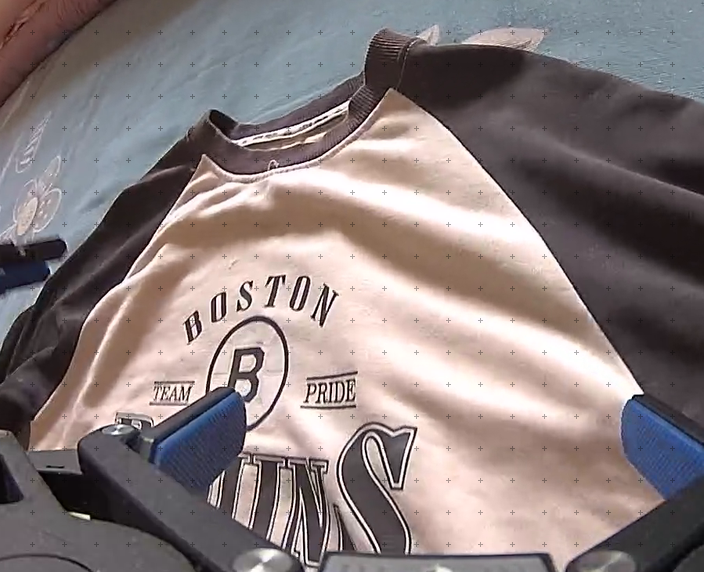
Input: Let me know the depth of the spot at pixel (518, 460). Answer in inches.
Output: around 7.5 inches
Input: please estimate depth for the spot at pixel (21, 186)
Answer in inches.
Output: around 27.6 inches
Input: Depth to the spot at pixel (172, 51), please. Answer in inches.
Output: around 22.3 inches
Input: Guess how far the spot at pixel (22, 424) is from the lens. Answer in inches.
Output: around 15.8 inches
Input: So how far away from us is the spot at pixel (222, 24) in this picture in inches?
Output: around 20.4 inches
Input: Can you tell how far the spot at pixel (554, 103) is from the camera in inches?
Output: around 9.4 inches
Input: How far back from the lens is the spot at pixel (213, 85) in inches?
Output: around 18.3 inches
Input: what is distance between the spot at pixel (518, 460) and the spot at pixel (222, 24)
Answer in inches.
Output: around 19.4 inches
